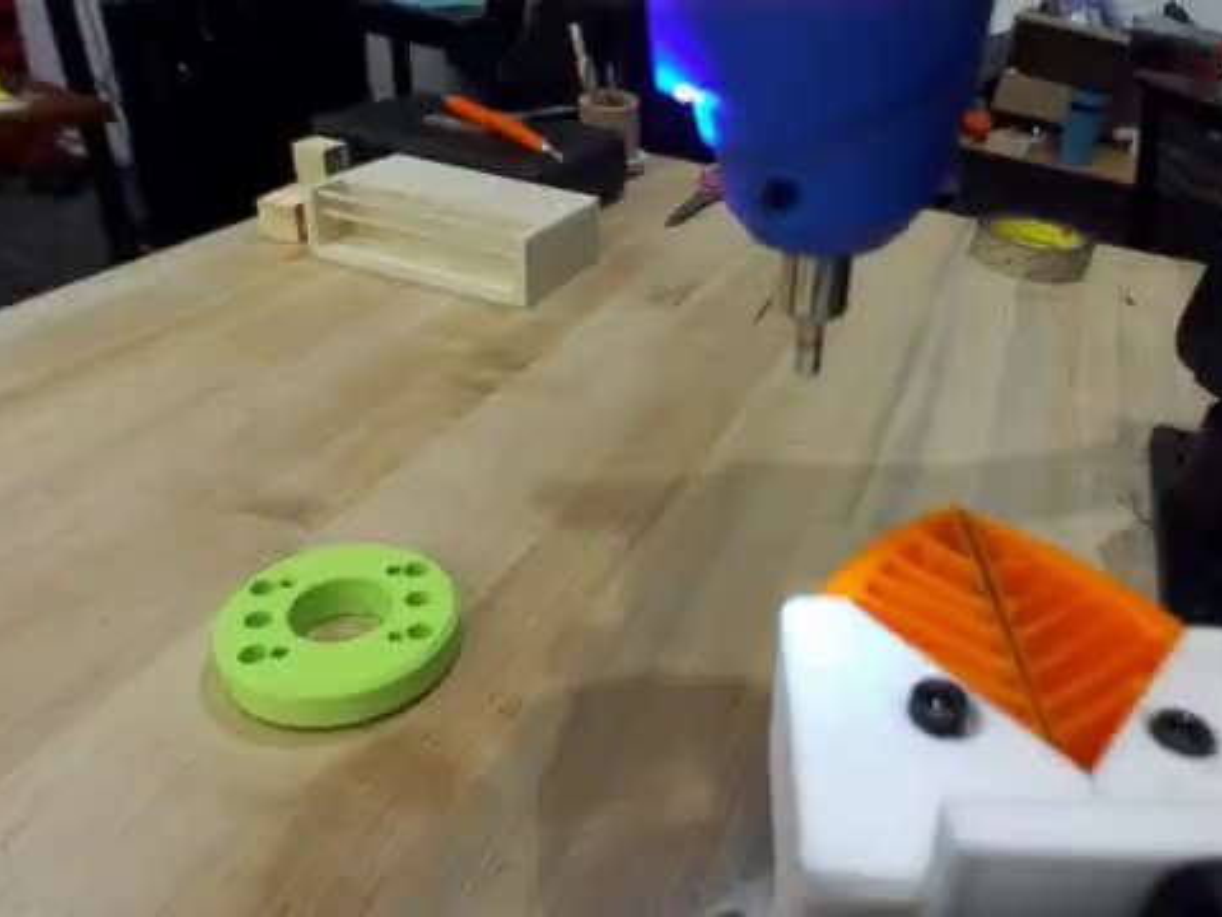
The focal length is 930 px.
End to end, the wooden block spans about 21.3 centimetres.
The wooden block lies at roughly 66.4 centimetres from the camera.
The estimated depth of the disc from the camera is 37.4 centimetres.
